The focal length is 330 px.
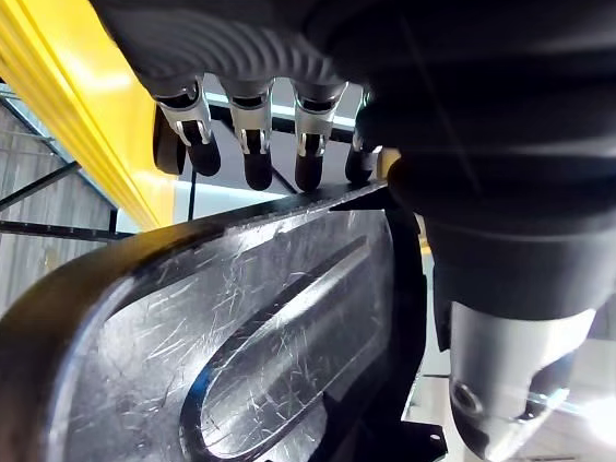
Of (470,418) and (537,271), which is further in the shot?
(470,418)

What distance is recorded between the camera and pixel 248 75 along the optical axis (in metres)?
0.078

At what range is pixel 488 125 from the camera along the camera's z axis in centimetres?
5.3

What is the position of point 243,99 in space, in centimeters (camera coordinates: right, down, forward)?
(-2.6, -5.2, 13.4)

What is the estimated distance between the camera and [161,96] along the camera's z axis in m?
0.119

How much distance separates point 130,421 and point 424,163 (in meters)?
0.184

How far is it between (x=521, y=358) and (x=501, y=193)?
6.9 centimetres

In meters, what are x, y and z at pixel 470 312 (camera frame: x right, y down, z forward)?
(0.050, 0.025, 0.099)

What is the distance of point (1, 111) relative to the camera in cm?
115.7

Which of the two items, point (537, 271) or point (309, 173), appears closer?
point (537, 271)

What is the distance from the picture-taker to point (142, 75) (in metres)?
0.093

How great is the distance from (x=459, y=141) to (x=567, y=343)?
77 mm

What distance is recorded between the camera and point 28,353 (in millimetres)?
115

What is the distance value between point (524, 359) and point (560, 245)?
56mm

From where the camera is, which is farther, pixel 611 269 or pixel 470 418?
pixel 470 418

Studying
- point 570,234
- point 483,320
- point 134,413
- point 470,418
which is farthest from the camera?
point 134,413

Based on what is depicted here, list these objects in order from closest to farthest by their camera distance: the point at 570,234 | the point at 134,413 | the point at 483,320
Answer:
1. the point at 570,234
2. the point at 483,320
3. the point at 134,413

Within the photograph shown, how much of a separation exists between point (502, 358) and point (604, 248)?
56 millimetres

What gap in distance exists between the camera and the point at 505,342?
97 mm

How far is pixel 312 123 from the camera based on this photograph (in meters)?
0.146

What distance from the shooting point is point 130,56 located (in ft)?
0.268

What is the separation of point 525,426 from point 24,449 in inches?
6.58

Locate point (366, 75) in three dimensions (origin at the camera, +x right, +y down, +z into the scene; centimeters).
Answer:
(1.1, -2.9, 6.1)
